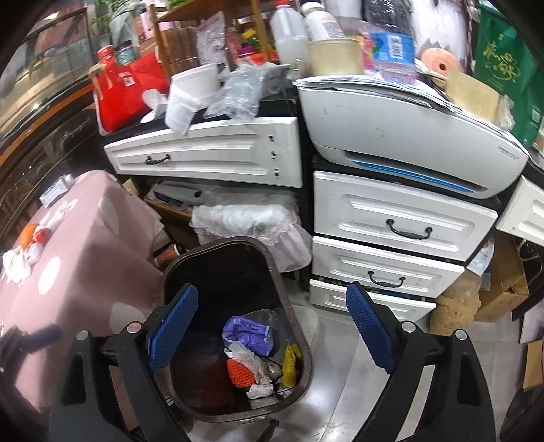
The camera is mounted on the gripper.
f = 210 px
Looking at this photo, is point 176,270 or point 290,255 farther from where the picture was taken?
Point 290,255 sits farther back.
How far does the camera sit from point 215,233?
Maybe 578 mm.
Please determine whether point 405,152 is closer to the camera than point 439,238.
yes
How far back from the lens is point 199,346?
The camera is 361 mm from point 199,346.
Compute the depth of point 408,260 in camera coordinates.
Maybe 412 mm.
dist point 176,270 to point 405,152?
Around 429 mm.
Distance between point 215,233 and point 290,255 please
Just about 223 mm.
